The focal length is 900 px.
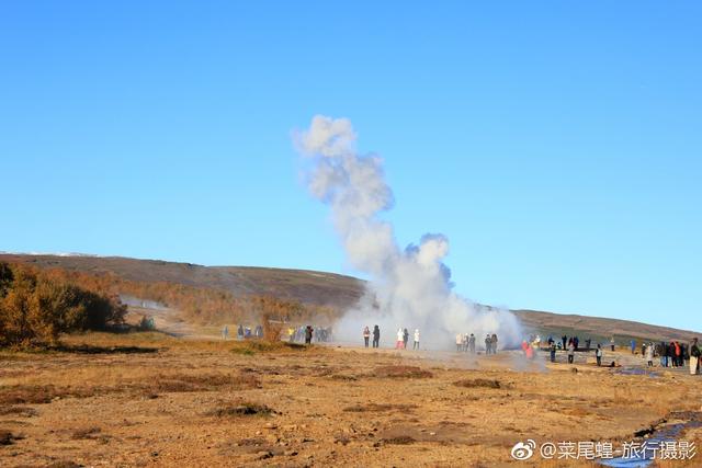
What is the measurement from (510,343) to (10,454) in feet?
189

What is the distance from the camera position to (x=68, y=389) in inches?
1017

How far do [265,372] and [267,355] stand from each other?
34.4ft

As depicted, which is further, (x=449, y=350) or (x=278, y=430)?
(x=449, y=350)

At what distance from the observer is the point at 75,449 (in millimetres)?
16688

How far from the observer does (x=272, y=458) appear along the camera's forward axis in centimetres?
1606

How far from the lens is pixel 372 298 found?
2891 inches

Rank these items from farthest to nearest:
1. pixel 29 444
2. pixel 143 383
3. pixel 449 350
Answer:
1. pixel 449 350
2. pixel 143 383
3. pixel 29 444

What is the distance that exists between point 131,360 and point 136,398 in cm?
1428

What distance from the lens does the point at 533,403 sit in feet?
84.3

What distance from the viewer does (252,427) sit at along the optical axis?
1967cm

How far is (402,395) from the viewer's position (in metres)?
27.7

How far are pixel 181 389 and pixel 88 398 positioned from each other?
3081 mm

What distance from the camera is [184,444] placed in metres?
17.4

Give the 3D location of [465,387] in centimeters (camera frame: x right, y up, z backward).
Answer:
(387, -519, -3055)

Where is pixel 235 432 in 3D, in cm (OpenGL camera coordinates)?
(-243, -417, -1898)

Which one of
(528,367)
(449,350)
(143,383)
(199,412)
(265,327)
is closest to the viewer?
(199,412)

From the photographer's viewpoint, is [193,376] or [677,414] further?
[193,376]

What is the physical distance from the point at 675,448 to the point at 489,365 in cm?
2822

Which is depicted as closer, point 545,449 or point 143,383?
point 545,449

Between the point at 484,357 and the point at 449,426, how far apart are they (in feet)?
111

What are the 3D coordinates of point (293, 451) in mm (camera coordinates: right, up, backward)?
(-1077, -4063, -16906)

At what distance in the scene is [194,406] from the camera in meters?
23.3
